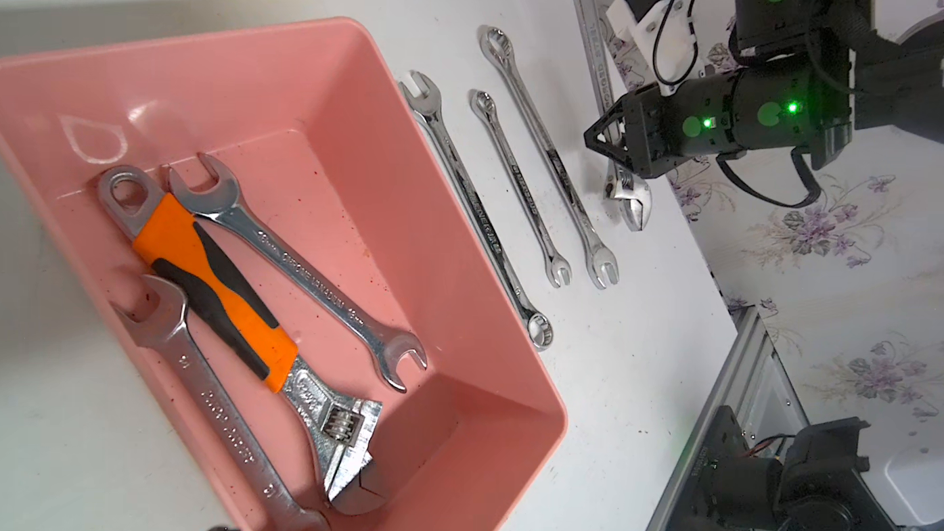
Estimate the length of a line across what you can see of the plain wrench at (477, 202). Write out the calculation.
Real span ≈ 23.4 cm
Edges: (410, 72), (550, 343)
Apparent span = √((550 - 410)² + (343 - 72)²) = 305 px
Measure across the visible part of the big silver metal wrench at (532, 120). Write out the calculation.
Real span ≈ 26.5 cm
Edges: (487, 26), (611, 284)
Apparent span = √((611 - 487)² + (284 - 26)²) = 286 px
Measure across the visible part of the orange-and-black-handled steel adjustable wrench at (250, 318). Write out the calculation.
Real span ≈ 19.6 cm
Edges: (133, 166), (378, 484)
Apparent span = √((378 - 133)² + (484 - 166)²) = 401 px
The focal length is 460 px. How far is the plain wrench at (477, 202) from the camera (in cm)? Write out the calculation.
Distance from the camera = focal length · real span / apparent span = 460 · 23.4 / 305 = 35.3 cm
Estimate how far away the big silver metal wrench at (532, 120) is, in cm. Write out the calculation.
Distance from the camera = focal length · real span / apparent span = 460 · 26.5 / 286 = 42.6 cm
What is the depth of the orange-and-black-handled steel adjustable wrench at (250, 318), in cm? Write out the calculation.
Distance from the camera = focal length · real span / apparent span = 460 · 19.6 / 401 = 22.5 cm
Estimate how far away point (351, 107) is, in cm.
25.7
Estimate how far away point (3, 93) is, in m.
0.14
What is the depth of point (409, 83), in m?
0.35
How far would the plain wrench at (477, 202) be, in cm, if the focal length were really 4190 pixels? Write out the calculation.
Distance from the camera = focal length · real span / apparent span = 4190 · 23.4 / 305 = 321.5 cm
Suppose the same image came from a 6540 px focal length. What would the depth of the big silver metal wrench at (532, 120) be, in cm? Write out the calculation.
Distance from the camera = focal length · real span / apparent span = 6540 · 26.5 / 286 = 606.0 cm
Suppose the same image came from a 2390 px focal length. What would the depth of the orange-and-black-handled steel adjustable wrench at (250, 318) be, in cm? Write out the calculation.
Distance from the camera = focal length · real span / apparent span = 2390 · 19.6 / 401 = 116.8 cm
